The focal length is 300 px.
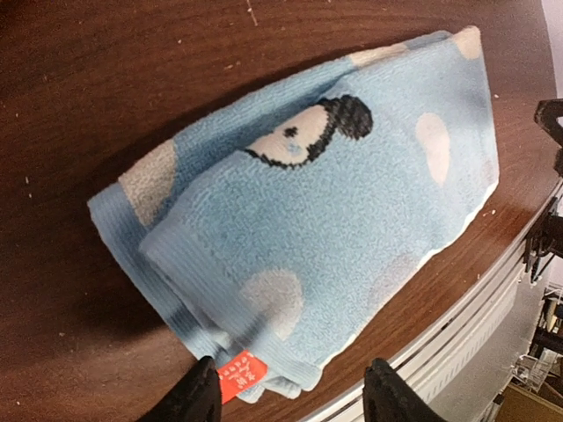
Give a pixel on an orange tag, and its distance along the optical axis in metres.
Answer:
(239,389), 0.117 metres

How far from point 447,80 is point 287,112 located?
0.110 m

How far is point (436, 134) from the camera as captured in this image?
0.513 ft

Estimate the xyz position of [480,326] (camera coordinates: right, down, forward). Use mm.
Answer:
(235, 131, 295)

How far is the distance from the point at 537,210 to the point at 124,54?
0.538 meters

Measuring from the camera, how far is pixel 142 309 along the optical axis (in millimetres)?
111

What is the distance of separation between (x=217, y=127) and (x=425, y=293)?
195 mm

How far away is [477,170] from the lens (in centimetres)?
18.9

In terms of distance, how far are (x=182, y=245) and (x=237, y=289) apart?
0.085 feet

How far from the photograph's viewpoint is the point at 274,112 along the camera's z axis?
0.111 meters

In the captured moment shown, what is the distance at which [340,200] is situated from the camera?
119mm

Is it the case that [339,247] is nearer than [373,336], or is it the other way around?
[339,247]

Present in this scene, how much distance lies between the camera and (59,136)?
83 mm

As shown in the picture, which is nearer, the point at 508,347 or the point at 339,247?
the point at 339,247

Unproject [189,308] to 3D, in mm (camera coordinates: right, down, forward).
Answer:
(-33, 29, 91)

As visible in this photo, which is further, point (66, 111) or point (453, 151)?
point (453, 151)

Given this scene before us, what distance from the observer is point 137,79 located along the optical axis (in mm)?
93

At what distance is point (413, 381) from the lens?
242 mm
